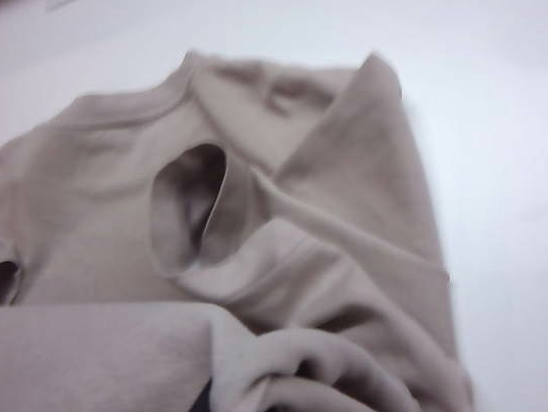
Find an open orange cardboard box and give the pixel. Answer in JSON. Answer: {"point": null}
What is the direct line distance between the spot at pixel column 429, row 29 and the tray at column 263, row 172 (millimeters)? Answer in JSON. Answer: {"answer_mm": null}
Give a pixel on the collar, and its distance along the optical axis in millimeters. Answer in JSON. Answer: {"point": [132, 110], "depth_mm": 377}
